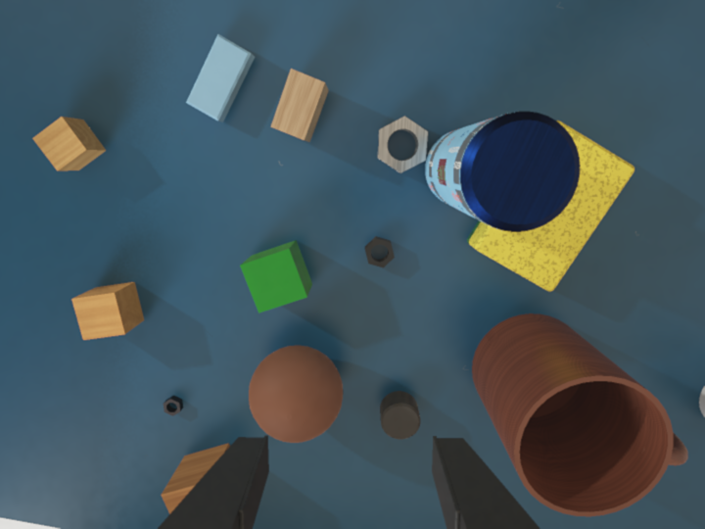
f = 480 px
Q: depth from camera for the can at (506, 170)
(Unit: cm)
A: Around 21.2 cm.
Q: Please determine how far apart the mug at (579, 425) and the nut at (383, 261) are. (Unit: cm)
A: Around 18.3 cm.
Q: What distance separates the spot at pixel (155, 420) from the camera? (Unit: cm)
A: Around 39.0 cm.
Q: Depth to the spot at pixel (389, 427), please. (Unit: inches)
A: Around 14.3 in.
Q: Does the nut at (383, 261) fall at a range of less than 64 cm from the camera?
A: Yes.
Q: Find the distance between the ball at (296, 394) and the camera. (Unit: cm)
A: Around 31.3 cm.
